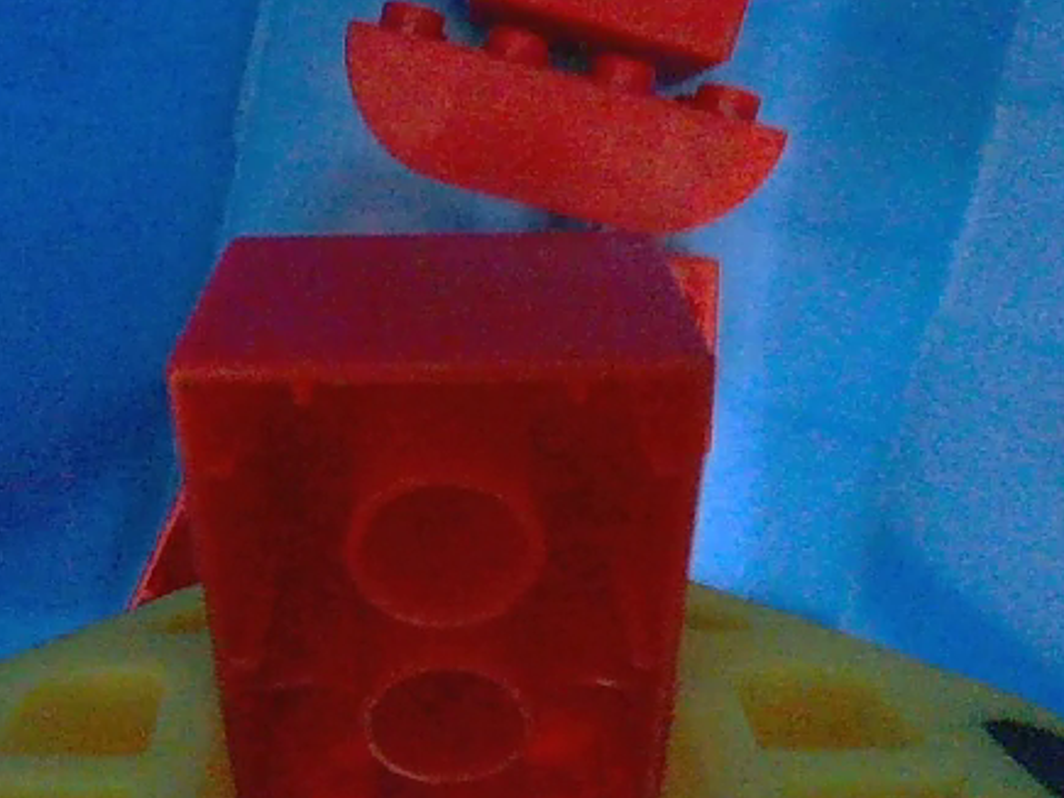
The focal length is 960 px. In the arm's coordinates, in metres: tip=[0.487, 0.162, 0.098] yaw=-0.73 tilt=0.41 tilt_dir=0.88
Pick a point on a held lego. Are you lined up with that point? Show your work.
Held lego: pixel (443, 527)
Where the gripper would land: (448, 622)
Error right in the image ≈ 0.000 m
Error up in the image ≈ 0.021 m
Image right, in the arm's axes = (cos(yaw), sin(yaw)) = (cos(-0.73), sin(-0.73)) = (0.745, -0.667)
Image up, in the arm's axes = (-sin(yaw), cos(yaw)) = (0.667, 0.745)
Move = error right · image right + error up · image up = 0.000 · (0.745, -0.667) + 0.021 · (0.667, 0.745) = (0.014, 0.016) m
Goal = tip + move = (0.487, 0.162) + (0.014, 0.016) = (0.501, 0.178) m
Distance to move = √(0.014² + 0.016²) = 0.021 m
Lined up (within 0.02 m)? 0.021 ≥ 0.02, so no
